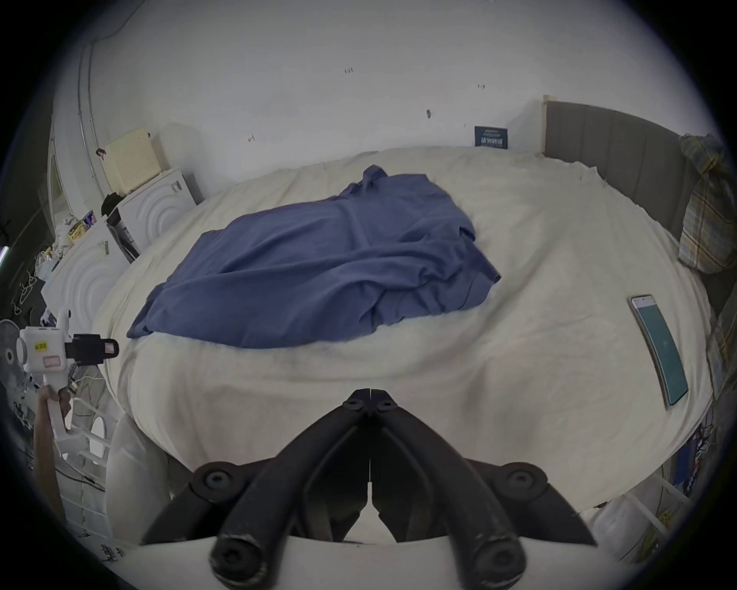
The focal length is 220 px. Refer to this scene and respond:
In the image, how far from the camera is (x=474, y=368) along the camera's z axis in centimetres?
15.6

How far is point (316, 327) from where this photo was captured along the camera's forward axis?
0.20m

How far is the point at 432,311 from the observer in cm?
20.2

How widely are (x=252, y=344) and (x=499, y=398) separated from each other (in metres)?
0.24

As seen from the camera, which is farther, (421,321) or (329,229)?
(329,229)

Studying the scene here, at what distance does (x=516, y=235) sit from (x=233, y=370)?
1.321ft

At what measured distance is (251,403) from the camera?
17.0cm

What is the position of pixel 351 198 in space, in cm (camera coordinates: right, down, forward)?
(-3.4, -19.4, 41.2)

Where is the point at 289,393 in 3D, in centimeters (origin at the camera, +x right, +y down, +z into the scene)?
(-7.1, 8.8, 17.5)

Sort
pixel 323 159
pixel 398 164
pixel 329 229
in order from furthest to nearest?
pixel 323 159 > pixel 398 164 > pixel 329 229

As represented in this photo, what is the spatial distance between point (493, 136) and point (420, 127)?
370 mm

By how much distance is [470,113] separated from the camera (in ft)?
2.36

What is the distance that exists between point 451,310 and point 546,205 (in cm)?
33.6

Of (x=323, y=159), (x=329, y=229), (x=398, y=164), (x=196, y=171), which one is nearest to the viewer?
(x=329, y=229)

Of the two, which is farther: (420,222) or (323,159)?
(323,159)

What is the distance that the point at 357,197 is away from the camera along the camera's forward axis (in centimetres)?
41.3

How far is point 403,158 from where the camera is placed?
2.187ft

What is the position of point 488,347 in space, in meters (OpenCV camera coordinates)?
(0.102, 0.045, 0.165)

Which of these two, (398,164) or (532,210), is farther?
(398,164)

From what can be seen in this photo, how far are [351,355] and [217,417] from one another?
153mm

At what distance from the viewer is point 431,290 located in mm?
211

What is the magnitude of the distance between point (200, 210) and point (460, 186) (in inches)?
45.15

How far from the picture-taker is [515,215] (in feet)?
0.97
